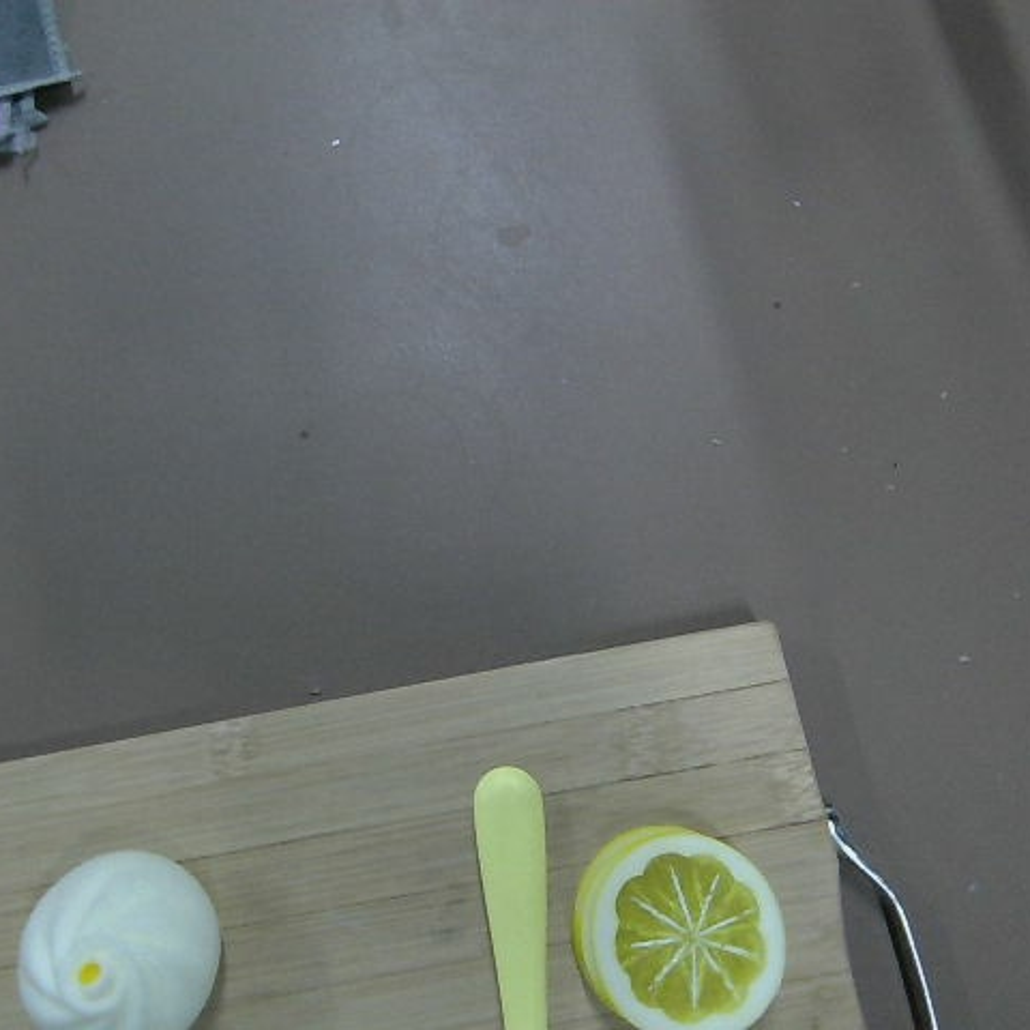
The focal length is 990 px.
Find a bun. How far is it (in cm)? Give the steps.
Pixel: (119, 949)
Endpoints: (20, 939), (219, 939)
Size in pixels = 219 - 20 = 199 px
Actual size: about 5.7 cm
Distance = focal length * actual size / size in pixels = 990 * 5.7 / 199 = 28.4 cm
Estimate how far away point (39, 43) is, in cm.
40.7
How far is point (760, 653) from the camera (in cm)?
32.9
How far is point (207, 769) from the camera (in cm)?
32.7
